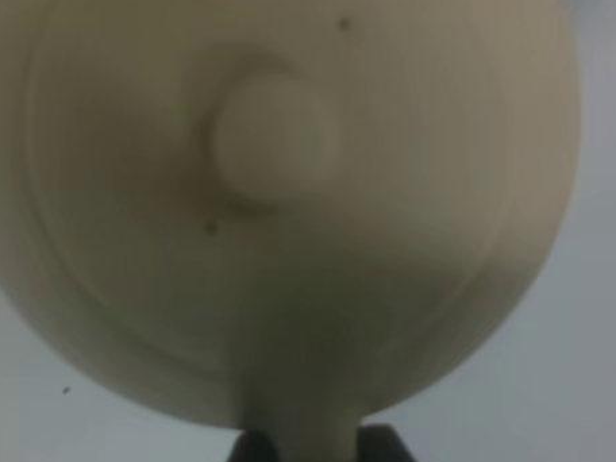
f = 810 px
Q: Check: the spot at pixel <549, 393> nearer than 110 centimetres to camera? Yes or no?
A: yes
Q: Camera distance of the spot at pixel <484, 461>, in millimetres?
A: 468 millimetres
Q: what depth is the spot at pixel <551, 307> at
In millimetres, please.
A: 459 millimetres
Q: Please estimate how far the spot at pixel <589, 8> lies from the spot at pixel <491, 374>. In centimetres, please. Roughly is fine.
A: 20 centimetres
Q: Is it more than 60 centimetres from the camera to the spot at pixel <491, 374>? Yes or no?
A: no
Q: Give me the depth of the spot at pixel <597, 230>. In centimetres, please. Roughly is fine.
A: 45 centimetres
